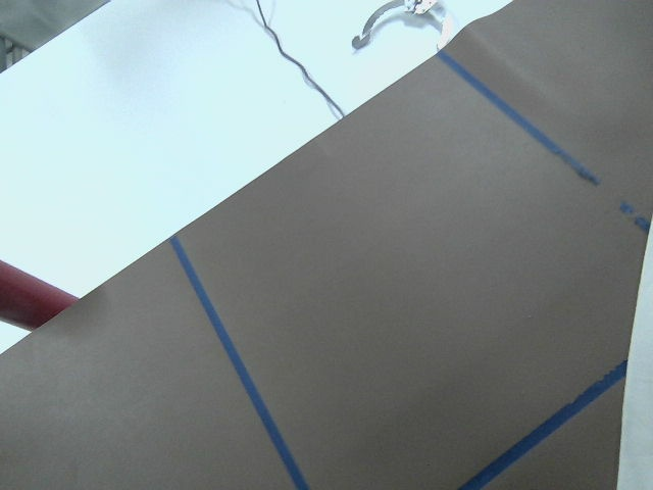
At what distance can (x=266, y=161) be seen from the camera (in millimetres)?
724

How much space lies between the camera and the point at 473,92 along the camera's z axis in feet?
1.854

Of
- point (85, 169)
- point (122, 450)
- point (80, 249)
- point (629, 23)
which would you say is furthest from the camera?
point (85, 169)

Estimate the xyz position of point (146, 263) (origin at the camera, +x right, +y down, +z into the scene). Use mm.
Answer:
(-215, 19, 564)

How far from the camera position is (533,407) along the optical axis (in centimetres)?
41.2

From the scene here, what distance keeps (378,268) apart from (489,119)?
8.66 inches

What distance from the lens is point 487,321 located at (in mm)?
452

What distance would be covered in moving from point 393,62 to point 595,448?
1.940ft

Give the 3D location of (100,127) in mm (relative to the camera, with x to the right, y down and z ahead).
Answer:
(-400, -213, 837)

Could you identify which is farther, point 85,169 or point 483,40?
point 85,169

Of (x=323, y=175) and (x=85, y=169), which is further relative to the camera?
(x=85, y=169)

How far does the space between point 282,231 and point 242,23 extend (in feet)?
1.697

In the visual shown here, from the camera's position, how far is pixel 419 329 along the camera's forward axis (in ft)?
1.518

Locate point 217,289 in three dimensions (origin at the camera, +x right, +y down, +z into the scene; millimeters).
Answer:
(-122, 47, 530)

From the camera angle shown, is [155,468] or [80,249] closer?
[155,468]

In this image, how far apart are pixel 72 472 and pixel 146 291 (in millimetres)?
196

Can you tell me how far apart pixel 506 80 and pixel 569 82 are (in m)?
0.069

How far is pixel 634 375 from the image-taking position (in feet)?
1.322

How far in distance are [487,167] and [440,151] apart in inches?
2.20

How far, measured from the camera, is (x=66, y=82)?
2.982 ft

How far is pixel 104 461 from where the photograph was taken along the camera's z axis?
47.6cm

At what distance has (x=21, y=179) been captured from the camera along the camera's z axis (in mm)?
826

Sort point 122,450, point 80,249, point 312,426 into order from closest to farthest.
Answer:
point 312,426 → point 122,450 → point 80,249
